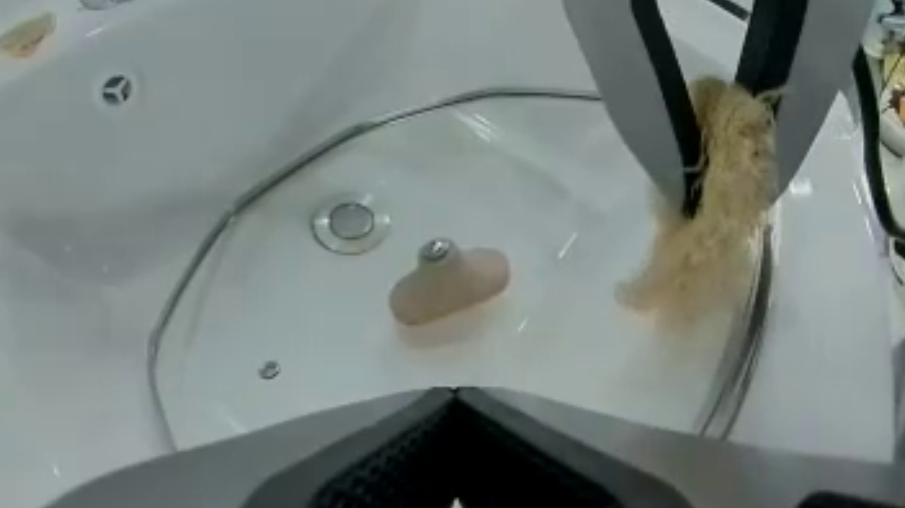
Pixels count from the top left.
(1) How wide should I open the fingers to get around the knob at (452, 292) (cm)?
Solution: 4.9 cm.
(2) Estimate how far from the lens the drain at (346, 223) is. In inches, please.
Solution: 11.7 in.
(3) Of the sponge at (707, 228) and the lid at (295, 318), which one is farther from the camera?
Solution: The lid.
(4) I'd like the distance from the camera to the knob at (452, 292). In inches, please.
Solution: 9.1 in.
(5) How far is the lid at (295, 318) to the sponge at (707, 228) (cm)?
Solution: 23.5 cm.
